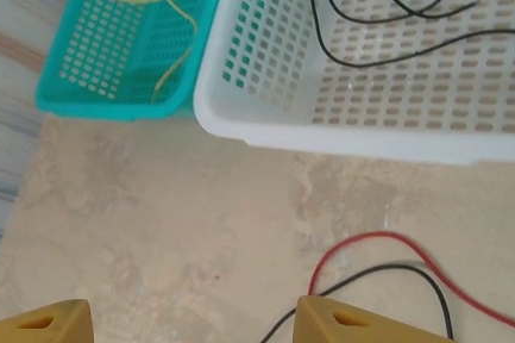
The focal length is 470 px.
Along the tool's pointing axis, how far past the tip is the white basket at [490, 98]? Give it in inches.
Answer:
approximately 9.2 in
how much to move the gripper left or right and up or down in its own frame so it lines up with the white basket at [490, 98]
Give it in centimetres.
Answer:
right by 20.2 cm / down by 3.9 cm
